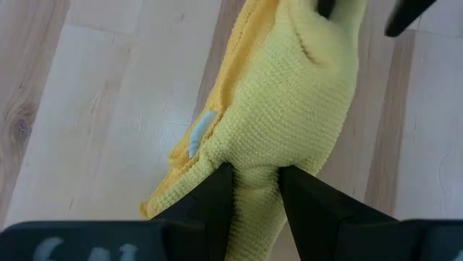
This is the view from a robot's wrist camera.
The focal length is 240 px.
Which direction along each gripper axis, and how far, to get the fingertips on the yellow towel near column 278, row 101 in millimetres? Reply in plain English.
I can touch the yellow towel with my fingertips by moving 8mm to the right, 35mm up and 5mm back.
